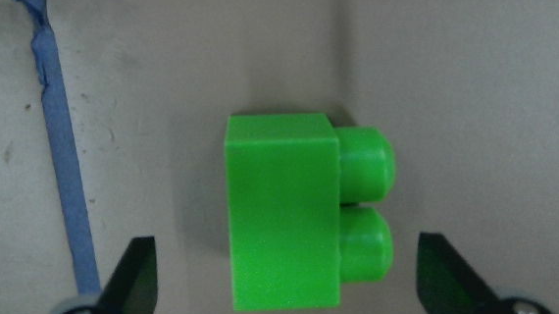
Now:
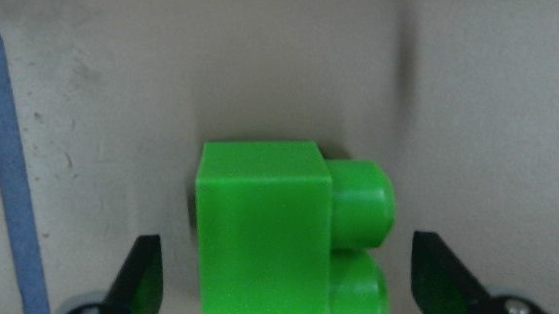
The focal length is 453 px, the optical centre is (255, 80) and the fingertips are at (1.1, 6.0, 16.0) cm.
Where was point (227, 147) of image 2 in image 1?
[248, 119]
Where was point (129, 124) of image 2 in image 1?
[163, 101]
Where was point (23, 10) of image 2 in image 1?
[70, 5]
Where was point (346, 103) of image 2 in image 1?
[350, 78]
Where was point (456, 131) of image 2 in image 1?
[449, 101]
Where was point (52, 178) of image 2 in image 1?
[97, 150]
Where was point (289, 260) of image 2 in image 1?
[304, 212]
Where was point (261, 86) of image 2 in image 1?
[275, 66]
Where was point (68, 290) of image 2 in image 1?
[112, 250]
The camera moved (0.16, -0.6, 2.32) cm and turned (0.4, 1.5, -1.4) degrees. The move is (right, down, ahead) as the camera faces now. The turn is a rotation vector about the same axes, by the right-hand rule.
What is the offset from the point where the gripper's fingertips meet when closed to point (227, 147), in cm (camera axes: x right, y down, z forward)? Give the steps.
Match in image 1: (248, 119)
Lens distortion: small
With the camera's turn undone = (248, 119) rotated by (-0.4, -1.5, 1.4) degrees = (235, 122)
Parallax in y = 122 - 147 = -25 px
Pixels from centre = 122 - 80 = 42 px
Depth = (focal length × move down - pixels from centre × move ahead) / parallax = (453 × (-0.6) - 42 × 2.32) / (-25) = (-271.8 - 97.44) / (-25) = -369.24 / (-25) = 14.8 cm
Right of the camera = (x - centre x) × depth / focal length = (227 - 255) × 14.8 / 453 = -0.9 cm
Down from the camera = (y - centre y) × depth / focal length = (147 - 80) × 14.8 / 453 = 2.2 cm
Offset = (right, down, depth) - fingertips = (-0.9, 2.2, 14.8) - (1.1, 6.0, 16.0) = (-2.0, -3.8, -1.2) cm
Is that point where the fingertips would close? no
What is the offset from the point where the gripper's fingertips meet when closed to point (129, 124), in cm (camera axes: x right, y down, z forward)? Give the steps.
Match in image 1: (163, 101)
Lens distortion: small
With the camera's turn undone = (163, 101) rotated by (-0.4, -1.5, 1.4) degrees = (150, 102)
Parallax in y = 102 - 124 = -22 px
Pixels from centre = 102 - 80 = 22 px
Depth = (focal length × move down - pixels from centre × move ahead) / parallax = (453 × (-0.6) - 22 × 2.32) / (-22) = (-271.8 - 51.04) / (-22) = -322.84 / (-22) = 14.7 cm
Right of the camera = (x - centre x) × depth / focal length = (129 - 255) × 14.7 / 453 = -4.1 cm
Down from the camera = (y - centre y) × depth / focal length = (124 - 80) × 14.7 / 453 = 1.4 cm
Offset = (right, down, depth) - fingertips = (-4.1, 1.4, 14.7) - (1.1, 6.0, 16.0) = (-5.2, -4.6, -1.3) cm
Is that point where the fingertips would close? no
